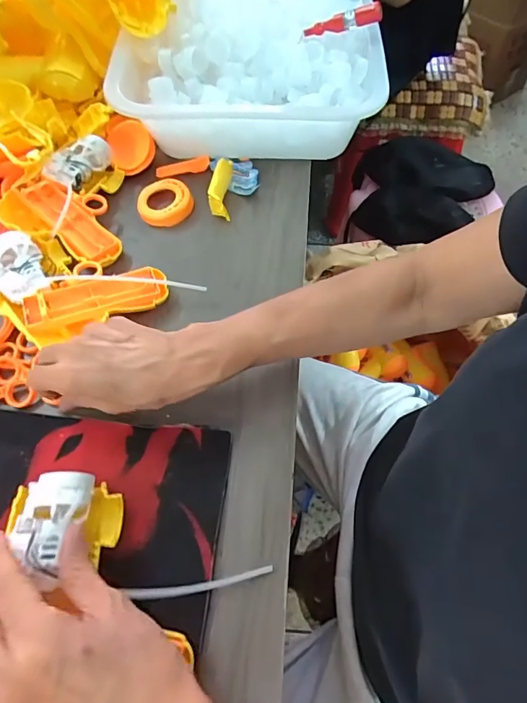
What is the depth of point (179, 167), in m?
0.507
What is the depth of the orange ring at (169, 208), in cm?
48.0
